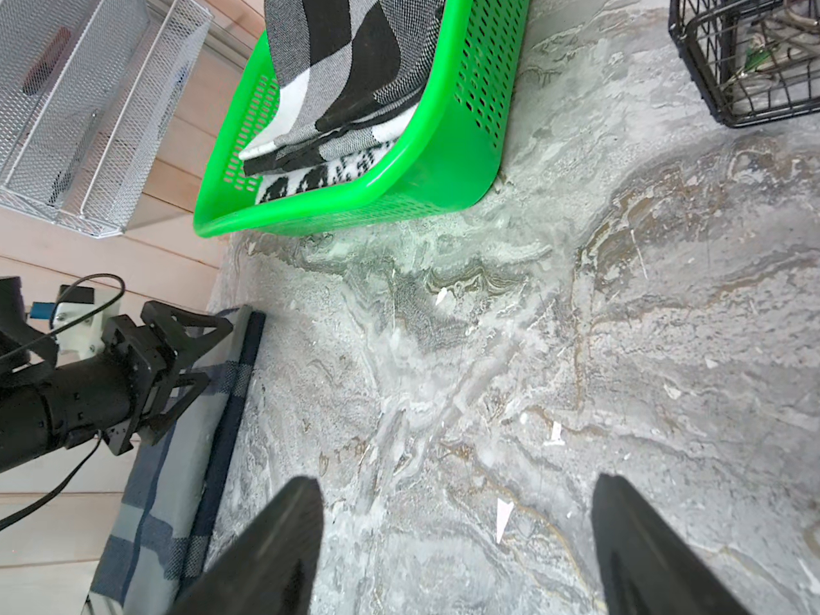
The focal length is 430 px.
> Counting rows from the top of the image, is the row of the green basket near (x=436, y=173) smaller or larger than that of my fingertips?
smaller
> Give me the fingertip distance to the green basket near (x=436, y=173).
194 millimeters
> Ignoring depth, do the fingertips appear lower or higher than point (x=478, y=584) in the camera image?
higher
